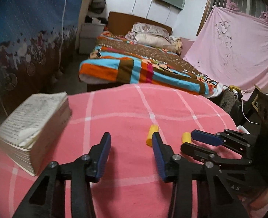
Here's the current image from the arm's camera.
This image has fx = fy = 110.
Q1. Estimate, in the real 3D scene, the distance from the surface at 104,192 to the surface at 133,126. (Unit: centimetres)
A1. 10.0 centimeters

Q2. How distant is the surface at 50,96 from the surface at 114,186, in centimetres?
A2. 17.3 centimeters

Q3. How much distance separates the camera from the surface at 172,138, in centimetres?
A3. 16.6 centimeters

Q4. For the log: distance between the surface at 172,138 and the surface at 98,12, in centimetres?
A4. 255.6 centimeters

Q5. What's the camera's distance to the surface at 154,108, in centimetres?
A5. 21.3 centimeters

Q6. distance from camera to the surface at 98,12, in centimetres?
A6. 158.5 centimeters

